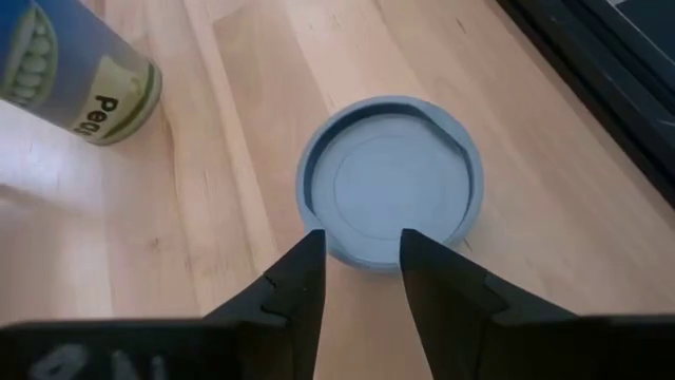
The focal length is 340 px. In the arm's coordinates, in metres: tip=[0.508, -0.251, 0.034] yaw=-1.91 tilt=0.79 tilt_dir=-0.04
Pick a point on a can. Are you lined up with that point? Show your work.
Can: at (90, 79)
Spot straight below the gripper: (377, 256)
Error right in the image ~ -0.146 m
Error up in the image ~ 0.098 m
Image right, in the arm's axes = (cos(yaw), sin(yaw)) = (cos(-1.91), sin(-1.91)) = (-0.333, -0.943)
Image up, in the arm's axes = (-sin(yaw), cos(yaw)) = (0.943, -0.333)
Move = error right * image right + error up * image up = -0.146 * (-0.333, -0.943) + 0.098 * (0.943, -0.333) = (0.141, 0.105) m
Target = tip + move = (0.508, -0.251) + (0.141, 0.105) = (0.649, -0.146) m
Length of the move = sqrt(0.141**2 + 0.105**2) = 0.176 m
Lined up (within 0.02 m)? 0.176 >= 0.02, so no
